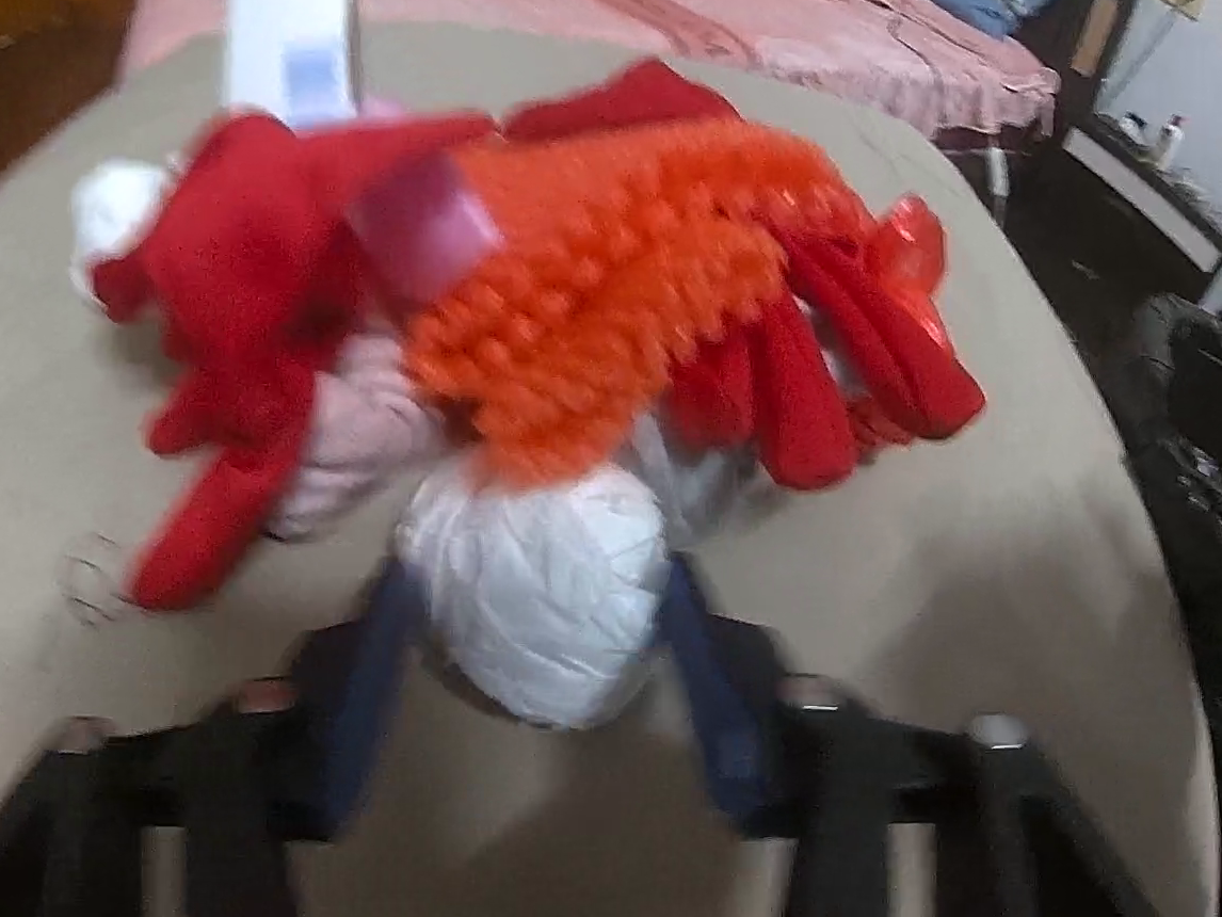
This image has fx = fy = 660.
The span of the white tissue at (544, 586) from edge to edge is 0.042 meters.
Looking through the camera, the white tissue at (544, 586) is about 0.105 meters away.
